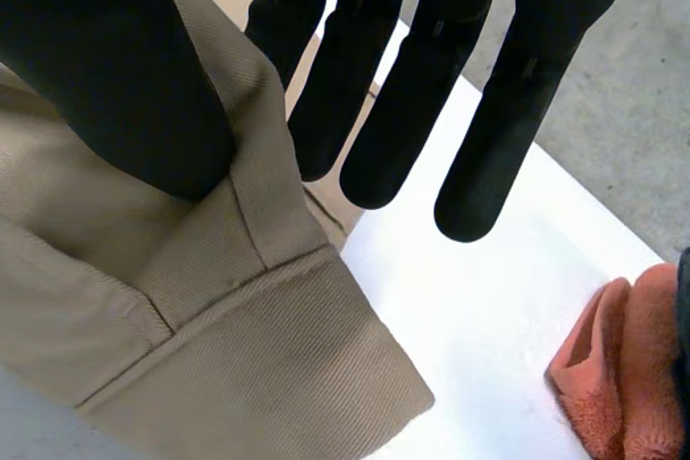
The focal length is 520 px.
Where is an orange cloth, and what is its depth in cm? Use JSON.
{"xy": [611, 378], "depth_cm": 27.5}
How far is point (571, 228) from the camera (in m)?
0.436
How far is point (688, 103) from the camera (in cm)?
47.7
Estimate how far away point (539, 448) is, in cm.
24.3
